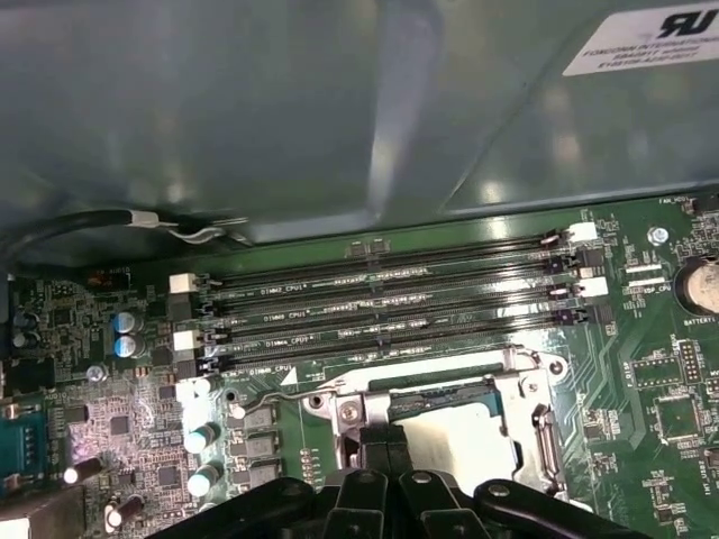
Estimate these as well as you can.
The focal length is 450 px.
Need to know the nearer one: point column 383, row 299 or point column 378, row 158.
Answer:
Point column 378, row 158, by the look of it.
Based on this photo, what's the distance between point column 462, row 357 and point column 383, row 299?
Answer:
Best guess: 1.5 in.
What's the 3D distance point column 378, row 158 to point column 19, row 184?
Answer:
Roughly 3.3 in.
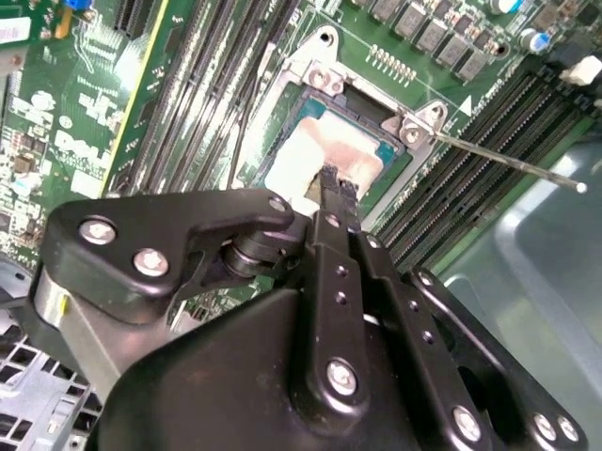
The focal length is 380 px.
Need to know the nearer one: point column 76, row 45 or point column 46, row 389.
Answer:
Point column 76, row 45, by the look of it.
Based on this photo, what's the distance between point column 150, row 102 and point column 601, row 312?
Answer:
Best guess: 7.2 in.
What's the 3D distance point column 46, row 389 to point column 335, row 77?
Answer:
Roughly 9.9 in.
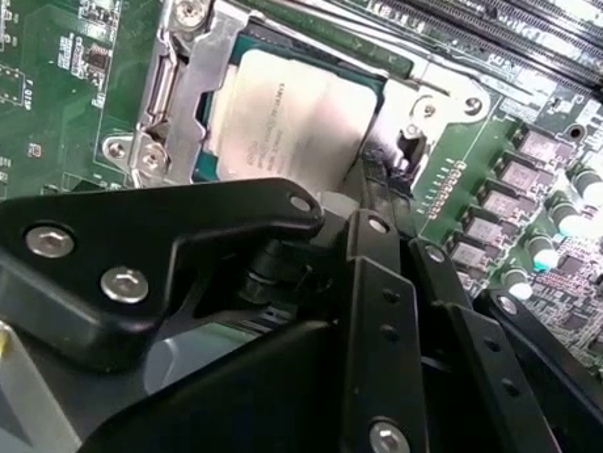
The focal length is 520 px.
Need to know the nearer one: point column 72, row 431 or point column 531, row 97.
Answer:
Point column 72, row 431, by the look of it.
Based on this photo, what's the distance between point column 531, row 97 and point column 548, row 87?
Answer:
Best guess: 0.2 in.
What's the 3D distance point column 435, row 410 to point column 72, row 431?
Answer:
Roughly 2.0 in.
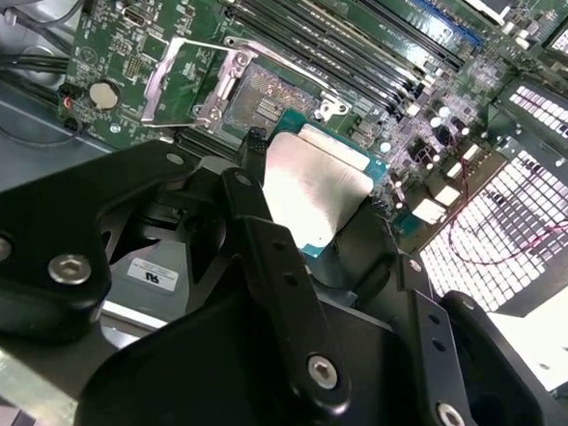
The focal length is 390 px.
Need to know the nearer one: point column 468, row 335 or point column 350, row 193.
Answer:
Point column 468, row 335, by the look of it.
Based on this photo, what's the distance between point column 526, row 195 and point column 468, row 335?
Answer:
Best guess: 7.5 in.
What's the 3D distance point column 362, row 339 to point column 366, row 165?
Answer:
Roughly 3.0 in.
